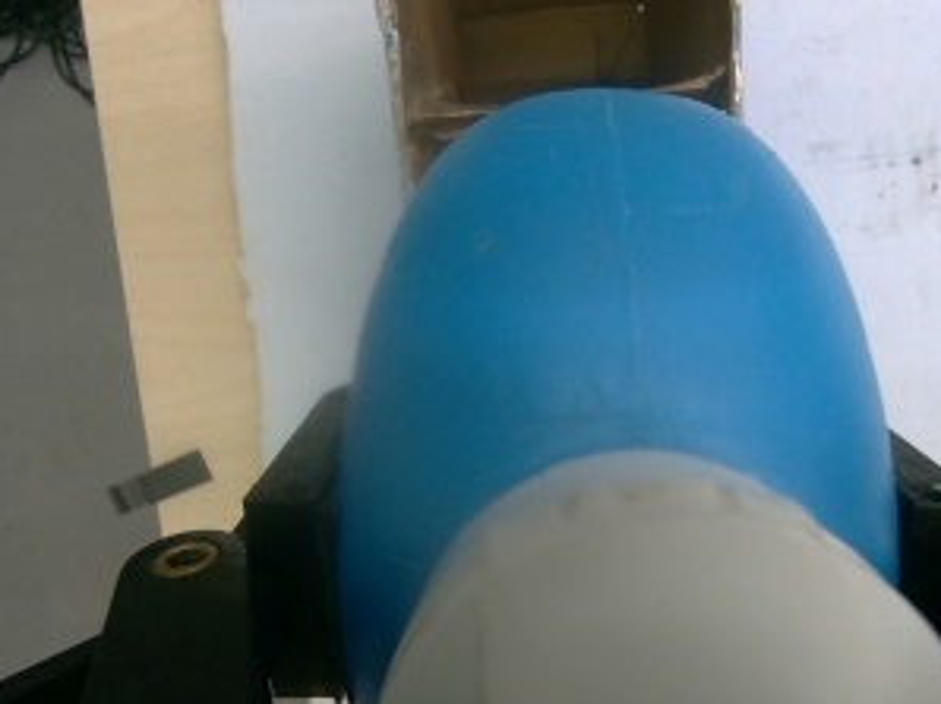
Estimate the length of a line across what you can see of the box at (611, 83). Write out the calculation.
Physical size ≈ 10.3 cm
Endpoints: (393, 93), (740, 78)
Size in pixels = √((740 - 393)² + (93 - 78)²) = 347 px
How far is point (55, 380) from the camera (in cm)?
111.8
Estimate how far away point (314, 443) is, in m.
0.104
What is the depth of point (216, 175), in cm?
40.0
